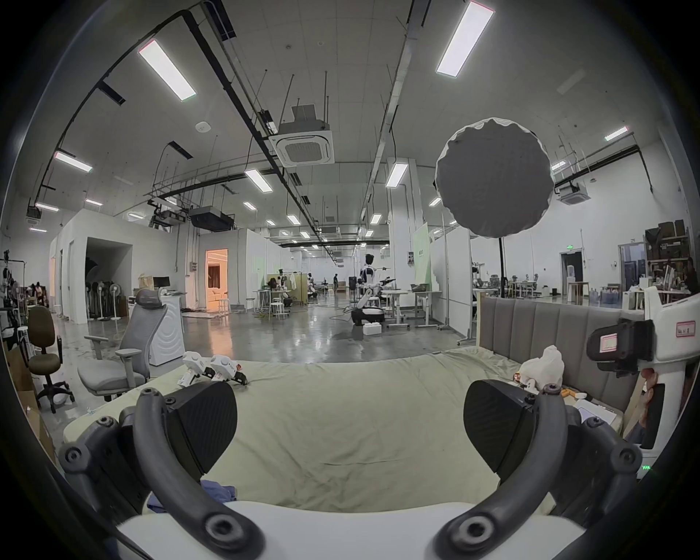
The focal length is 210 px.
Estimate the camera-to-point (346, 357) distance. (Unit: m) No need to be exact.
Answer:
approximately 2.6 m
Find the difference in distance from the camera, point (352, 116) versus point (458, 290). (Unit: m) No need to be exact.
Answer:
approximately 1.2 m
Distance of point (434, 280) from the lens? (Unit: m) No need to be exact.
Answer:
approximately 4.0 m
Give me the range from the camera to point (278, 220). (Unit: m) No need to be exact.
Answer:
approximately 7.9 m
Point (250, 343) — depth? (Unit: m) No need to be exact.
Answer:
approximately 3.1 m
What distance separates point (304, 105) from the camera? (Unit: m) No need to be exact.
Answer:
approximately 3.8 m
